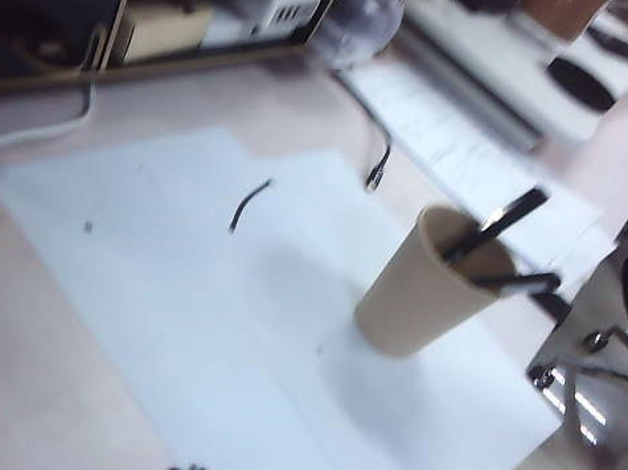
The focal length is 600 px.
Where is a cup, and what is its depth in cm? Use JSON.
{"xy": [421, 297], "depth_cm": 37.4}
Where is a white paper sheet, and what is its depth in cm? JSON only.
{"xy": [321, 436], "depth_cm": 35.6}
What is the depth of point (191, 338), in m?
0.361
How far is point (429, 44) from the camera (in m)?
0.774
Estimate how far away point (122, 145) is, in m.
0.445
